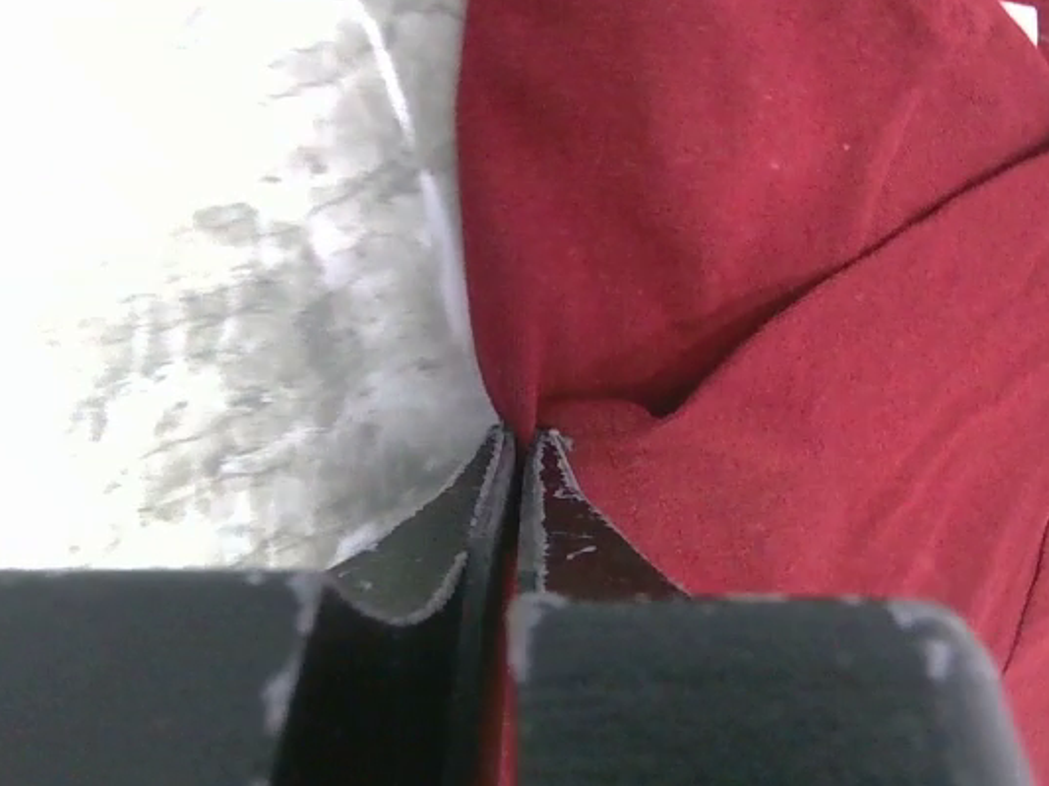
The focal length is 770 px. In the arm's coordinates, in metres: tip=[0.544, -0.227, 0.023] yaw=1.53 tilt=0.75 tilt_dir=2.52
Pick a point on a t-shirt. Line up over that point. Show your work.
T-shirt: pixel (825, 249)
Spot straight below the gripper: (518, 441)
Offset right in the image ≈ 0.073 m
Offset up in the image ≈ 0.034 m
Image right, in the arm's axes = (cos(yaw), sin(yaw)) = (cos(1.53), sin(1.53)) = (0.041, 0.999)
Image up, in the arm's axes = (-sin(yaw), cos(yaw)) = (-0.999, 0.041)
Move = offset right × image right + offset up × image up = 0.073 × (0.041, 0.999) + 0.034 × (-0.999, 0.041) = (-0.031, 0.074) m
Goal = tip + move = (0.544, -0.227) + (-0.031, 0.074) = (0.513, -0.153) m
Distance to move = √((-0.031)² + 0.074²) = 0.080 m
Lined up before the move (within 0.02 m)? 0.080 ≥ 0.02, so no
